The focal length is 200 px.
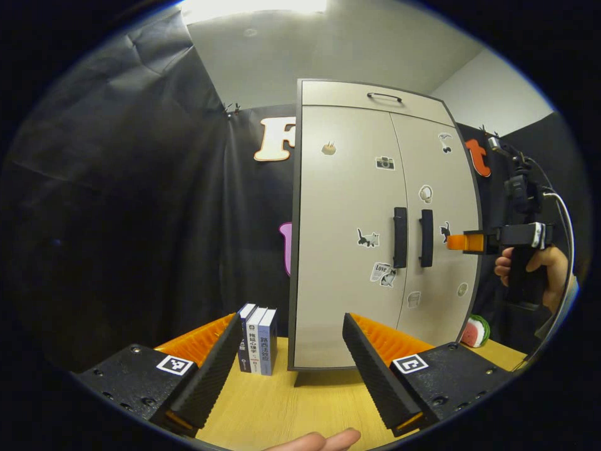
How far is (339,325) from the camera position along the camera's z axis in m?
0.400

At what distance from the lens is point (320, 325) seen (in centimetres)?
40.1

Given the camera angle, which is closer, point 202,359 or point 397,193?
point 202,359

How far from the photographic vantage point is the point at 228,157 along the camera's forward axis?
0.896 meters

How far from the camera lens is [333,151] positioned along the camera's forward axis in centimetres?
43.3

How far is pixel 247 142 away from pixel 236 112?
0.860ft

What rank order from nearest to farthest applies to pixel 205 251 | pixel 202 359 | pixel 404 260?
pixel 202 359, pixel 404 260, pixel 205 251

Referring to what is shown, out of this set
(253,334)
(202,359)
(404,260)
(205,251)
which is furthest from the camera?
(205,251)

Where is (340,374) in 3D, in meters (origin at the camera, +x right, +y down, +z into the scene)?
(0.131, 0.521, 0.449)

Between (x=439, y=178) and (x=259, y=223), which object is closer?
(x=439, y=178)

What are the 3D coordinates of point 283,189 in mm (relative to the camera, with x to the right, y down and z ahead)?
(-74, -185, 887)

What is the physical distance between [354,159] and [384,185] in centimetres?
9.6

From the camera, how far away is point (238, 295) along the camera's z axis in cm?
84.5

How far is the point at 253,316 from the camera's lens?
54.4 centimetres

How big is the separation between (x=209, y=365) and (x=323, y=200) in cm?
39.1

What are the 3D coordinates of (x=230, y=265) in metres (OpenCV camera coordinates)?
(-0.316, 0.209, 0.853)

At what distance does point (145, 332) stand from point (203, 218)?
0.552 metres

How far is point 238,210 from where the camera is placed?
2.871ft

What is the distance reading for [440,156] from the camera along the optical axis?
41.3 centimetres

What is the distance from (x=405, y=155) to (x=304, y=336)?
552 millimetres

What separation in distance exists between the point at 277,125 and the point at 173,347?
1.036m

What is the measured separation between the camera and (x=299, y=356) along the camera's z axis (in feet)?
1.309

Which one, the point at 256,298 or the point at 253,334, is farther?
the point at 256,298
